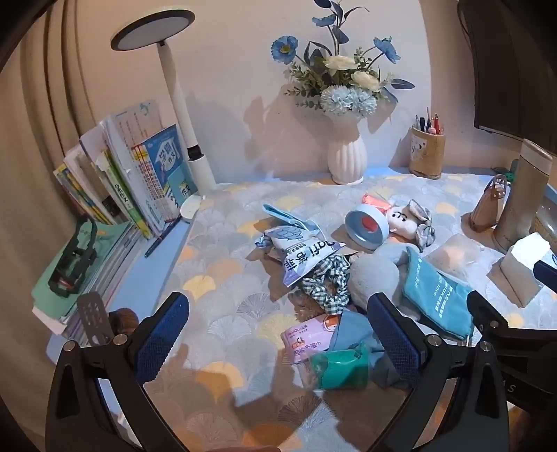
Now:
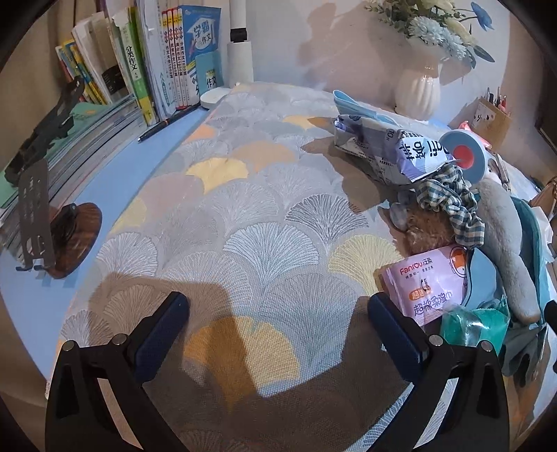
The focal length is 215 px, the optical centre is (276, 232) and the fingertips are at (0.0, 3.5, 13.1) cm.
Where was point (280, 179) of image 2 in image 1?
[233, 287]
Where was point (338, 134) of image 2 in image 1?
[264, 247]
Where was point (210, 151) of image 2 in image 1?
[193, 270]
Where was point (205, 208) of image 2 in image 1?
[197, 310]
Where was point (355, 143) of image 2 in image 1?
[274, 252]
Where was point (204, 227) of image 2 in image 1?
[197, 321]
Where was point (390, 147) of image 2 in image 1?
[283, 261]
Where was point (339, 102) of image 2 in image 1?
[268, 212]
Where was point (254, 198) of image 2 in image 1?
[220, 302]
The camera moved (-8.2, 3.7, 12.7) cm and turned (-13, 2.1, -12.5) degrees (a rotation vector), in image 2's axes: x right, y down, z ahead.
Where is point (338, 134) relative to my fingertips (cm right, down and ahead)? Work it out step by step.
Same point in image 1: (264, 247)
Lens distortion: too large to triangulate
Depth ≈ 16.9 cm
Right of the camera ≈ 5.5 cm
Down from the camera ≈ -8.6 cm
Offset = (right, down, depth) − fingertips = (5.5, -8.6, 16.9) − (0.0, 3.5, 13.1) = (5.5, -12.1, 3.8) cm
Between the fingers? no
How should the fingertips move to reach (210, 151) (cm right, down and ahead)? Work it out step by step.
Same point in image 1: (193, 270)
Lens distortion: too large to triangulate
Depth ≈ 19.4 cm
Right of the camera ≈ -6.5 cm
Down from the camera ≈ -7.9 cm
Offset = (right, down, depth) − fingertips = (-6.5, -7.9, 19.4) − (0.0, 3.5, 13.1) = (-6.5, -11.4, 6.3) cm
Between the fingers? no
